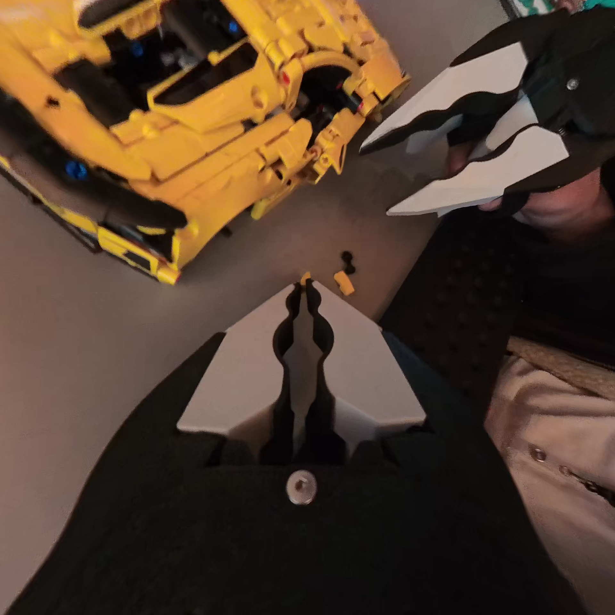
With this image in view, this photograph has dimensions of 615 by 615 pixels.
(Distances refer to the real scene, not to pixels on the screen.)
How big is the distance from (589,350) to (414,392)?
0.272 m

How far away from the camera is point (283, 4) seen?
119mm

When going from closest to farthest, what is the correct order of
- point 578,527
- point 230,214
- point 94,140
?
point 94,140, point 230,214, point 578,527

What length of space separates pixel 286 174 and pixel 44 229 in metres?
0.116

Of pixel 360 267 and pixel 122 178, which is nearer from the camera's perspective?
pixel 122 178

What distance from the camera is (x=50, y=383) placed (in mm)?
109

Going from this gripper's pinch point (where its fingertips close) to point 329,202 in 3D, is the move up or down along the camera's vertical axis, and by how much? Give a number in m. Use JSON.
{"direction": "up", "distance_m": 0.065}

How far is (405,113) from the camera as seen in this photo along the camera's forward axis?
150mm

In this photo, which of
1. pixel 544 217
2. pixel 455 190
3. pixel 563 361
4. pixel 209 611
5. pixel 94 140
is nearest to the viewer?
pixel 209 611

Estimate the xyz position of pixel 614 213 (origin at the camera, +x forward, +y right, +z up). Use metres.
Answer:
(0.225, 0.268, 0.082)

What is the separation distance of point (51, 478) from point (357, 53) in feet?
0.929

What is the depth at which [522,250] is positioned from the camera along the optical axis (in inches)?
10.30

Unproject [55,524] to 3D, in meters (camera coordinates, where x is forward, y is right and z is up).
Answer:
(0.102, -0.100, -0.085)

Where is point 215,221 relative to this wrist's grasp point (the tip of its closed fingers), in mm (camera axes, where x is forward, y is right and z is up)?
(-40, -40, 23)

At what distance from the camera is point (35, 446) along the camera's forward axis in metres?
0.104

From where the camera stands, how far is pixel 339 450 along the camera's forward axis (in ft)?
0.463

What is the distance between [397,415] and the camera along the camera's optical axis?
2.63 inches

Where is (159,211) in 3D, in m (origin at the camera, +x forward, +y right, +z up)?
(0.090, -0.052, 0.033)

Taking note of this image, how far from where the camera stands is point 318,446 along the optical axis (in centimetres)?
14.2

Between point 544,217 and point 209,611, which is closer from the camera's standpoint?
point 209,611

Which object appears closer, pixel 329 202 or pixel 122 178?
pixel 122 178

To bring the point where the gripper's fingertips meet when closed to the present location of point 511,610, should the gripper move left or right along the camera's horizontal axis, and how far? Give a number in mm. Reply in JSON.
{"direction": "right", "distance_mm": 29}

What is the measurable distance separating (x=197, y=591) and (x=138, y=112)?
0.448 feet

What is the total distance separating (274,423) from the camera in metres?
0.070

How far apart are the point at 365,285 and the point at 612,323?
0.241m

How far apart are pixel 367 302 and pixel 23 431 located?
19.0cm

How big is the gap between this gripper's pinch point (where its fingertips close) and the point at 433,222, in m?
0.168
